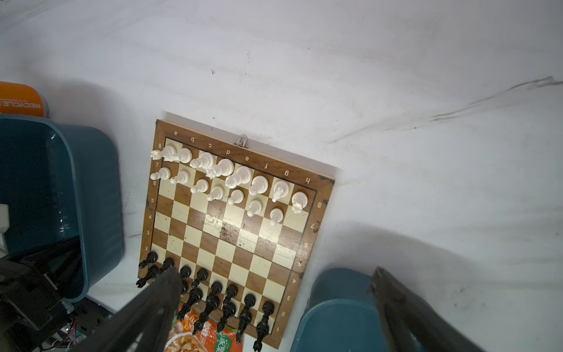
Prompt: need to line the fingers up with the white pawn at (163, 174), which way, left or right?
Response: Left.

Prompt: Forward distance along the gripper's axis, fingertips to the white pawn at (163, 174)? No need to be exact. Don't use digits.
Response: One hundred seventy millimetres.

